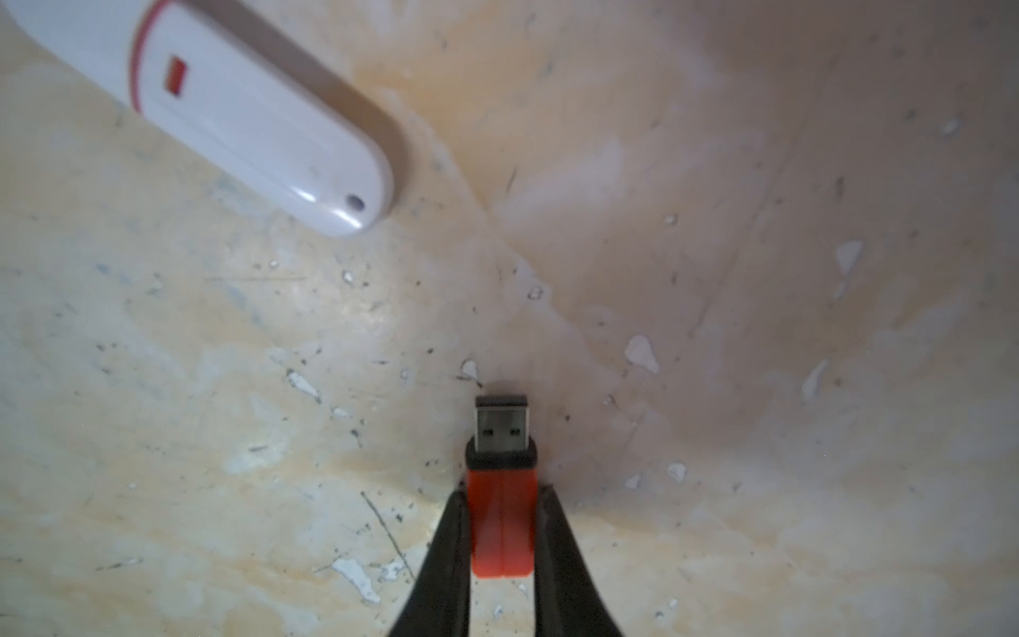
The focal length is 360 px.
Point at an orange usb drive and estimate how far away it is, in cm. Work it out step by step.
Position in the image: (500, 447)
Edge pixels: (467, 487), (537, 486)
Size in the image = sqrt((537 - 467)^2 + (487 - 486)^2) = 70 px
True size: about 1.7 cm
Distance = focal length * true size / size in the image = 360 * 1.7 / 70 = 8.7 cm
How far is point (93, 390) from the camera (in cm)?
8.5
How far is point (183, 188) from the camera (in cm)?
6.8
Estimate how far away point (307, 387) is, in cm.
8.4
